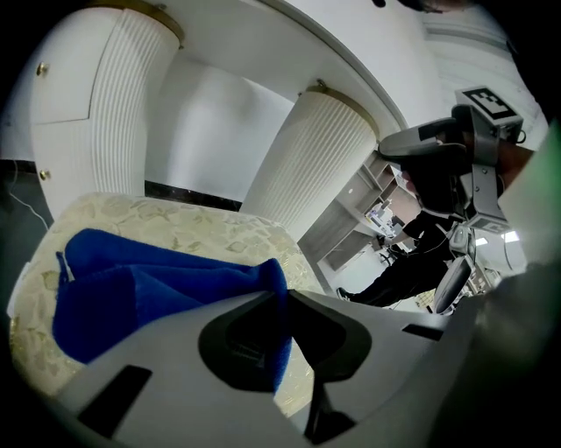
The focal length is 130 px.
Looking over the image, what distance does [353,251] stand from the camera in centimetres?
140.3

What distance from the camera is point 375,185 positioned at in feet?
3.91

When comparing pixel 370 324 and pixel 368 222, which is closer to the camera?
pixel 370 324

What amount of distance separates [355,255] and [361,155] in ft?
4.43

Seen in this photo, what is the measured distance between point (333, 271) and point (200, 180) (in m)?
1.66

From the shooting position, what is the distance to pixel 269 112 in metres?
0.56

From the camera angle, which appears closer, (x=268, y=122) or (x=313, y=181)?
(x=313, y=181)

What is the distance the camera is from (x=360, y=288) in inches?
63.65

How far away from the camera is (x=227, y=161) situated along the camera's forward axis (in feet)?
2.19

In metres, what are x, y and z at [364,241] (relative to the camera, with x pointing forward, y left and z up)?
(1.317, -0.921, -0.189)

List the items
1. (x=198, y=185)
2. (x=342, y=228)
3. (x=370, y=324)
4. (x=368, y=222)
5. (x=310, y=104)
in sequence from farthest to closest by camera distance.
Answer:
(x=368, y=222) → (x=342, y=228) → (x=198, y=185) → (x=310, y=104) → (x=370, y=324)

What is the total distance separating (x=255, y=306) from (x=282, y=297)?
30mm

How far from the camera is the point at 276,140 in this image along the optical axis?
0.36 m

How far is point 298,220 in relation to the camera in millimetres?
438

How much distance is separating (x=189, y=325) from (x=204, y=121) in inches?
30.15

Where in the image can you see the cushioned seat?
(192, 222)

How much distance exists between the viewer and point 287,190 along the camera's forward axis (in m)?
0.38

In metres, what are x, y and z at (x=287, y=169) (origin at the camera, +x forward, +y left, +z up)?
(0.350, -0.017, 0.155)
